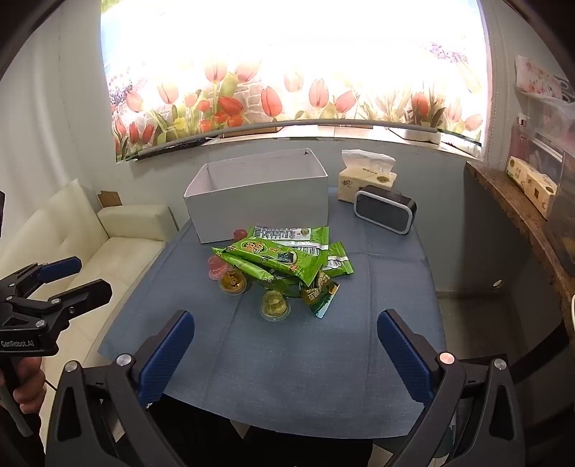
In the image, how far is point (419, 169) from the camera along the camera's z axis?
0.585 metres

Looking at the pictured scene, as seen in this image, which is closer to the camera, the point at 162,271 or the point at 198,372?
the point at 198,372

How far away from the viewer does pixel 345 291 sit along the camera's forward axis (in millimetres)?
340

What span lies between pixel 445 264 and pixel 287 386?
901 millimetres

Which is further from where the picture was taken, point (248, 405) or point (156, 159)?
point (156, 159)

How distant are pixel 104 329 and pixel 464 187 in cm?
139.3

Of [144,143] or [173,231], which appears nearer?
[144,143]

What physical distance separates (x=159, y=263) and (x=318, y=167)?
411 millimetres

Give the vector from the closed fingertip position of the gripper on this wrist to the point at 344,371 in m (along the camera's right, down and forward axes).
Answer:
(0.077, 0.123, 0.116)

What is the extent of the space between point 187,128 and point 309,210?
549 millimetres

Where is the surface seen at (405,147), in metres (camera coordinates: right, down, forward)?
(0.378, -0.312, 0.556)

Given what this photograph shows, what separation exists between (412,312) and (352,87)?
59.5cm

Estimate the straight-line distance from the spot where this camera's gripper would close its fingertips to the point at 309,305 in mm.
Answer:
208

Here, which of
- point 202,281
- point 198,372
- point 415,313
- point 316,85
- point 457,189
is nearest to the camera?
point 198,372

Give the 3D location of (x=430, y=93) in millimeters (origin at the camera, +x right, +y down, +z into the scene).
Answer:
(449, -472, 436)

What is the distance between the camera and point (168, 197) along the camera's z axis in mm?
910

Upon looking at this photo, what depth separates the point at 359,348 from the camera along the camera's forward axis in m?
0.266

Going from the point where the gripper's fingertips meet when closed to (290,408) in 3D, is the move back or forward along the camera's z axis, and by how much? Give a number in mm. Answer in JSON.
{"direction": "forward", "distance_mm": 87}

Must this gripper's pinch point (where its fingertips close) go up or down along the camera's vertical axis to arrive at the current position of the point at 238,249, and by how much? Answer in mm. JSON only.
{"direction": "up", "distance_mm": 35}

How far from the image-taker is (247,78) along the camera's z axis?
1.665ft

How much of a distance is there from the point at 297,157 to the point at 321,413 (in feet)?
1.844

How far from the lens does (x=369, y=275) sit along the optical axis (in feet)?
1.173

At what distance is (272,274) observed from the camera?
31.2 centimetres

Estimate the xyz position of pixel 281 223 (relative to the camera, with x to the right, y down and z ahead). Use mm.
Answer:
(-5, -51, 456)

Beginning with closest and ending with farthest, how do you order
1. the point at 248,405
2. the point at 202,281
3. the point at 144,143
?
the point at 248,405 → the point at 202,281 → the point at 144,143

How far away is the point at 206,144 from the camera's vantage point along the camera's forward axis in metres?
0.715

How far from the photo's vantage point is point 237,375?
0.254 metres
